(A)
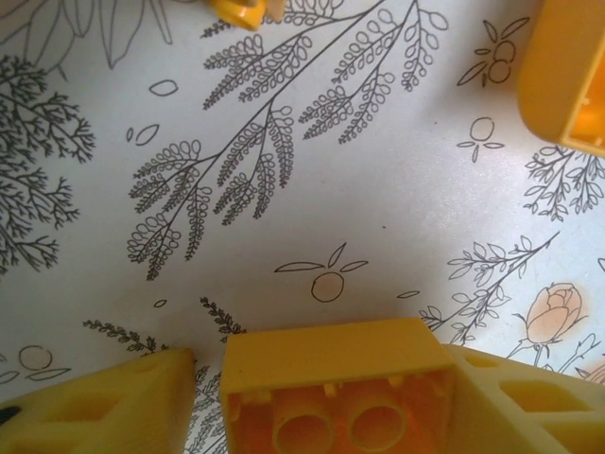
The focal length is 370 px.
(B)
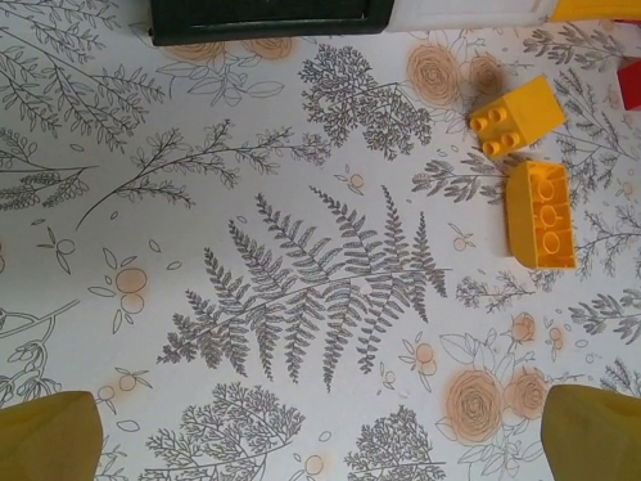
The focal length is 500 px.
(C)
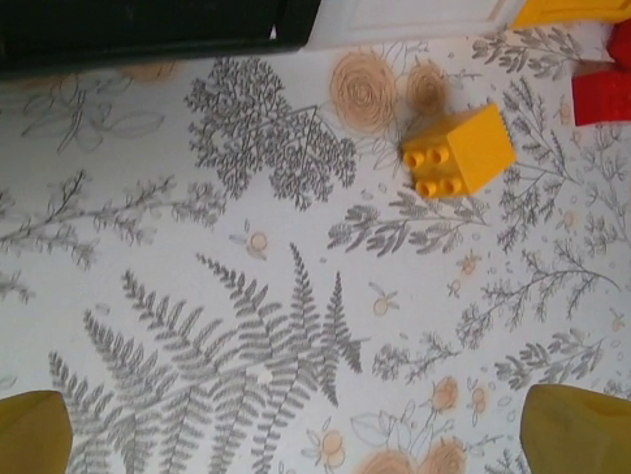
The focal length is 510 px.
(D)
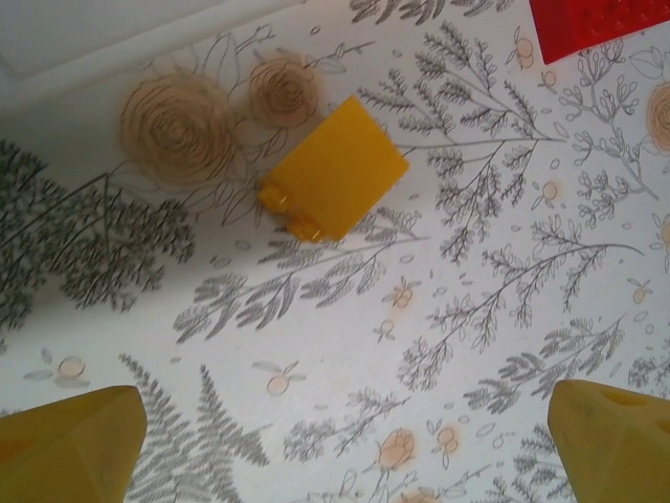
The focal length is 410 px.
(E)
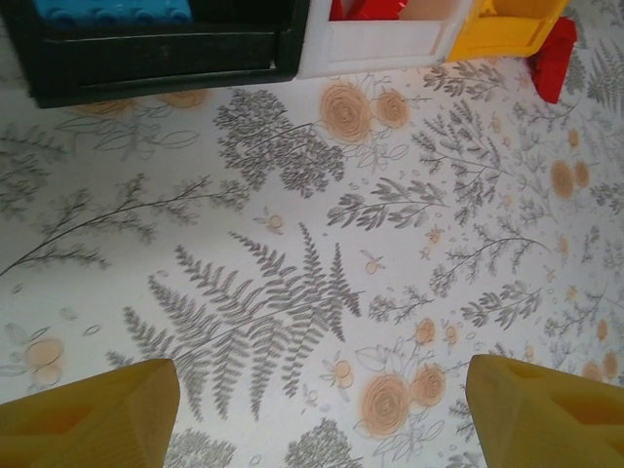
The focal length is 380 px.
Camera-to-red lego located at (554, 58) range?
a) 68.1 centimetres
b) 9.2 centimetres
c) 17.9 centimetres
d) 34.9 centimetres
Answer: d
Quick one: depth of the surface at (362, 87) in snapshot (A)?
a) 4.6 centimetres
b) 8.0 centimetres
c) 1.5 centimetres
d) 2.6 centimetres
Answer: b
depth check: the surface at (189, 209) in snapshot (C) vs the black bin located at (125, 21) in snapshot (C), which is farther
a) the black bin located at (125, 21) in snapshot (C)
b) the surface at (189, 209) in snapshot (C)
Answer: b
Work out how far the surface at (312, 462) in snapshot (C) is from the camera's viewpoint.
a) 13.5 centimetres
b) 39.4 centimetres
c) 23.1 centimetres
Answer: c
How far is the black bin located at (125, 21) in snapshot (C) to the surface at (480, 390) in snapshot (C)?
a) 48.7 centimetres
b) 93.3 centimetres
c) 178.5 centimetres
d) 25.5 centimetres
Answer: d
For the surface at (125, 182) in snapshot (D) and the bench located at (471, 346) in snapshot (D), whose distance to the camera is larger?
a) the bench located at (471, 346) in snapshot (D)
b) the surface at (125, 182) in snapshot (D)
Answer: a
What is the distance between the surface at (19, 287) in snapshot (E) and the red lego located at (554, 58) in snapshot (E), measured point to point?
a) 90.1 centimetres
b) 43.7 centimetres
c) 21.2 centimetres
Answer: b
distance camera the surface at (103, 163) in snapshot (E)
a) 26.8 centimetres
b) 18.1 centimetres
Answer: b
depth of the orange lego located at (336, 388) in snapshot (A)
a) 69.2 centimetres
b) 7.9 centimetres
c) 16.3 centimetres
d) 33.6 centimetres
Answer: b
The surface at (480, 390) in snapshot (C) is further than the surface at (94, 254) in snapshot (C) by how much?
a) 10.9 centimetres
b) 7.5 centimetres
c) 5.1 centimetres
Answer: a
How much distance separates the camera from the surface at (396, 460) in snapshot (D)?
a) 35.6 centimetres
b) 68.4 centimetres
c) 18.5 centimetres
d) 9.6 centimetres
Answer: c
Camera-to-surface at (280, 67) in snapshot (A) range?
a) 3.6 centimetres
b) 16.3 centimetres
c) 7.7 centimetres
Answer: c
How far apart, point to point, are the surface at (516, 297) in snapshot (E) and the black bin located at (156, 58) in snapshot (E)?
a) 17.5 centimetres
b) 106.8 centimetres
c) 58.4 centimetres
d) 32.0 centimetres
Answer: d
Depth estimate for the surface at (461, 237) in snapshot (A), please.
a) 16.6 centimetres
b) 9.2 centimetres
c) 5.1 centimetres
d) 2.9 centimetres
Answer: b
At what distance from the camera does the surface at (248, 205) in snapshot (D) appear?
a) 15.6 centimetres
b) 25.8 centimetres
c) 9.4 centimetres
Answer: a
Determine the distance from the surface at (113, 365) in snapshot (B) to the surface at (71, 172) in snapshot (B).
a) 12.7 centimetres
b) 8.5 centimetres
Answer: b
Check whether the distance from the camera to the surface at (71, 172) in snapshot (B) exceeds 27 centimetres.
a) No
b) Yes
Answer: a
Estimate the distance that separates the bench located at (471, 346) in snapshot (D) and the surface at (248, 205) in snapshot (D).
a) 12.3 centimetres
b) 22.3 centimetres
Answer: a
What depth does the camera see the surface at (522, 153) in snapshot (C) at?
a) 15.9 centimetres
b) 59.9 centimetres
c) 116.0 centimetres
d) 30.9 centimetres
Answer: d
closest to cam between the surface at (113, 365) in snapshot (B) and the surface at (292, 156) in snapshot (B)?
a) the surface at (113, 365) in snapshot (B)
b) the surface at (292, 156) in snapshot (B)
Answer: a
